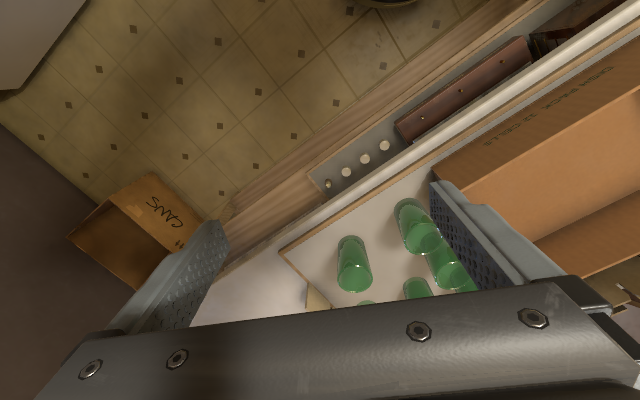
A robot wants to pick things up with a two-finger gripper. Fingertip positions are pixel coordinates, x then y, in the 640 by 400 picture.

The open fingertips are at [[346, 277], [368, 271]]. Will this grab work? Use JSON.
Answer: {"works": false, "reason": "too_narrow"}

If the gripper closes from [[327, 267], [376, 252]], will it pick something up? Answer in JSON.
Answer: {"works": true}

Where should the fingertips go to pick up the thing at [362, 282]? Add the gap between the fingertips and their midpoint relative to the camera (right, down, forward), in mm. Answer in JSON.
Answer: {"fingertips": [[330, 267], [377, 263]], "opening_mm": 71, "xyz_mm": [50, 98, 423]}

